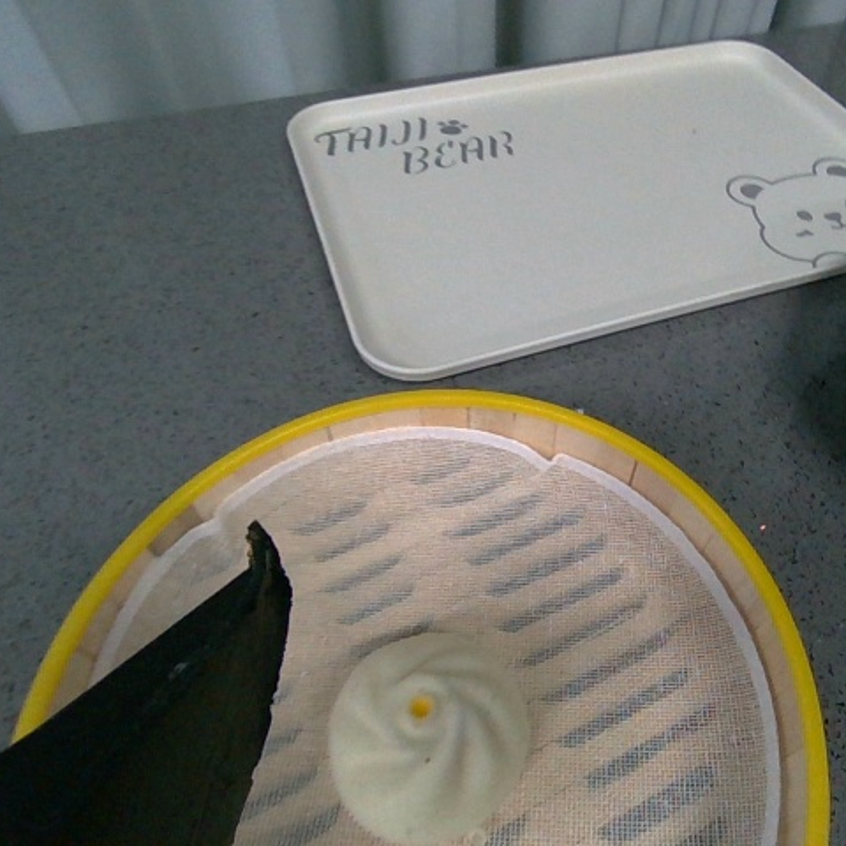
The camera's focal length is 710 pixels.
What's the left-right separation from the fingertips to the white tray located at (504, 215)?
To be in line with the white tray located at (504, 215), the fingertips should slide 1.1 centimetres left.

What is the two-direction offset between the gripper axis and the steamer basket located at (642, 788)?
Before approaching the steamer basket, the arm must first move 3.2 centimetres right and 13.2 centimetres down.

Along the viewing direction, how far away is the white tray located at (504, 215)?
The z-distance from the camera to the white tray located at (504, 215) is 43.4 centimetres.

Say the depth of the steamer basket.
The steamer basket sits 21.4 centimetres from the camera.

